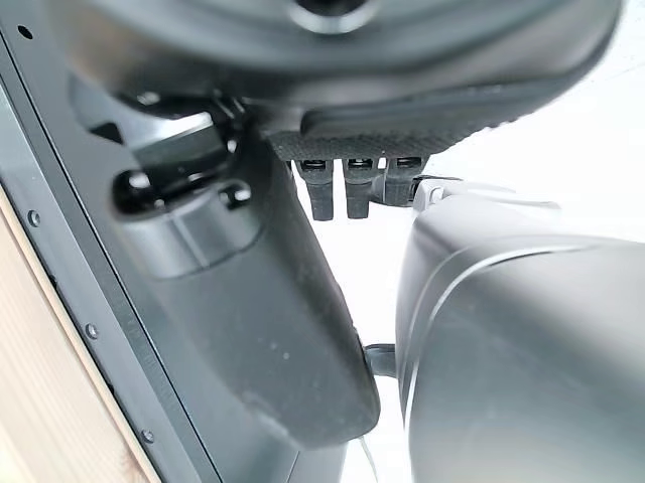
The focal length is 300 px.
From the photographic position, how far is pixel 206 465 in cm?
27.2

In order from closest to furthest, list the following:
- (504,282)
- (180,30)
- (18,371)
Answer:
1. (180,30)
2. (504,282)
3. (18,371)

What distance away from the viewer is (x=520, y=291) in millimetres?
81

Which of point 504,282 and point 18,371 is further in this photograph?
point 18,371

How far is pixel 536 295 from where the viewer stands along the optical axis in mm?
78

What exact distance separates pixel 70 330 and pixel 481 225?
28.0 cm

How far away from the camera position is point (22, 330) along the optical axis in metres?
0.22

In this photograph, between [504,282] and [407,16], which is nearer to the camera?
[407,16]

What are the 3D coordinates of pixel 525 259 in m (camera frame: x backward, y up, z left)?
(-0.088, -0.002, -0.059)

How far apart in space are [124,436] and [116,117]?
0.881ft

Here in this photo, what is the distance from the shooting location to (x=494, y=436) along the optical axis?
0.07 m

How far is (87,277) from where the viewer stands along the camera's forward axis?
0.25 metres

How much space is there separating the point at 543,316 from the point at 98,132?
102 millimetres

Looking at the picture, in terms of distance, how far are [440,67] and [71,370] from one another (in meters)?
0.30

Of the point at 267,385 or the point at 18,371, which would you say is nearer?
the point at 267,385

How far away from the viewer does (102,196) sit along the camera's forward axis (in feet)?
0.93

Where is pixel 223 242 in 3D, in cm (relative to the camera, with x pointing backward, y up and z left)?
(-6.0, 0.2, 1.9)

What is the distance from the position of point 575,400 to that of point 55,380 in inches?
11.99

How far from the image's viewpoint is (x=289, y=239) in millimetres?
71

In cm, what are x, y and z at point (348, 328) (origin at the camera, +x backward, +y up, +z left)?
(-9.3, -2.4, -0.8)

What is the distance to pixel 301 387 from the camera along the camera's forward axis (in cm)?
8.7

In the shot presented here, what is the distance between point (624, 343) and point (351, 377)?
0.07m

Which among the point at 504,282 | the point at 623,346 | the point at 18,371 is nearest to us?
the point at 623,346
